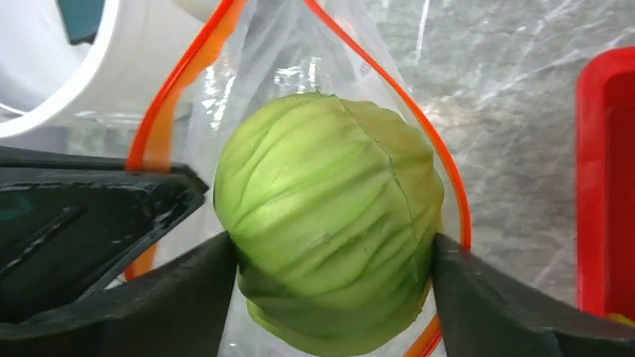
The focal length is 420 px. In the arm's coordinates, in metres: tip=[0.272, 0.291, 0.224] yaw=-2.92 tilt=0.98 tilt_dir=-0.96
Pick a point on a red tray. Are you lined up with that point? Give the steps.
Red tray: at (627, 174)
Going straight down, the gripper lands at: (332, 243)
Gap right in the picture: about 0.102 m
Gap up in the picture: about 0.029 m
Picture right, in the arm's axes = (cos(yaw), sin(yaw)) = (cos(-2.92), sin(-2.92)) = (-0.976, -0.220)
Picture up, in the arm's axes = (-sin(yaw), cos(yaw)) = (0.220, -0.976)
Move = gap right * picture right + gap up * picture up = 0.102 * (-0.976, -0.220) + 0.029 * (0.220, -0.976) = (-0.093, -0.051) m
Target = tip + move = (0.272, 0.291) + (-0.093, -0.051) = (0.179, 0.240) m
Distance to move = sqrt((-0.093)^2 + (-0.051)^2) = 0.106 m
Lined up (within 0.02 m)? 0.106 >= 0.02, so no
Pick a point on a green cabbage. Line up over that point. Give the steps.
Green cabbage: at (329, 183)
Going straight down, the gripper lands at: (332, 243)
Gap right in the picture: about 0.015 m
Gap up in the picture: about 0.020 m
Picture right, in the arm's axes = (cos(yaw), sin(yaw)) = (cos(-2.92), sin(-2.92)) = (-0.976, -0.220)
Picture up, in the arm's axes = (-sin(yaw), cos(yaw)) = (0.220, -0.976)
Move = gap right * picture right + gap up * picture up = 0.015 * (-0.976, -0.220) + 0.020 * (0.220, -0.976) = (-0.010, -0.023) m
Target = tip + move = (0.272, 0.291) + (-0.010, -0.023) = (0.262, 0.268) m
Distance to move = sqrt((-0.010)^2 + (-0.023)^2) = 0.025 m
Lined up already (within 0.02 m)? 0.025 >= 0.02, so no
